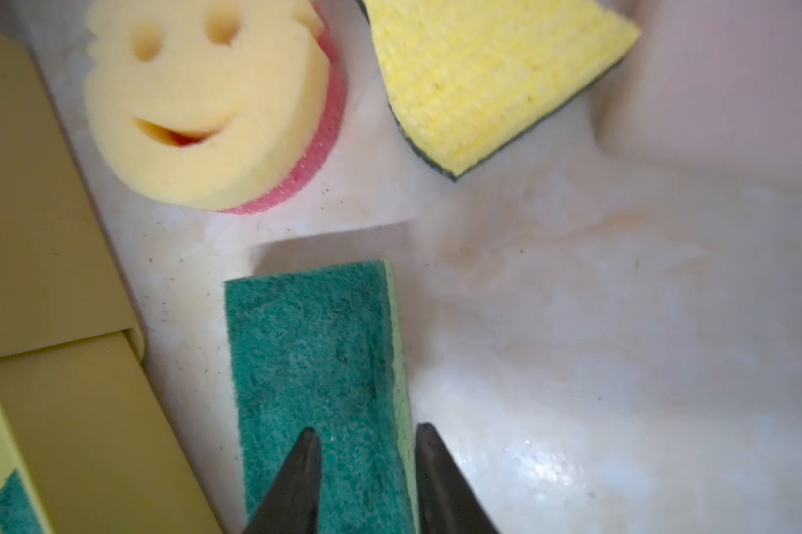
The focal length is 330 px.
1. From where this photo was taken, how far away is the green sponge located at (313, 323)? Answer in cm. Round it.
13
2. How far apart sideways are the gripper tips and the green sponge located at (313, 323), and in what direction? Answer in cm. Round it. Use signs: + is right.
-2
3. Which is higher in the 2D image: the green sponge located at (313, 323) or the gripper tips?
the green sponge located at (313, 323)
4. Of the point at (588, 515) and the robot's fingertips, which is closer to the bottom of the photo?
the point at (588, 515)
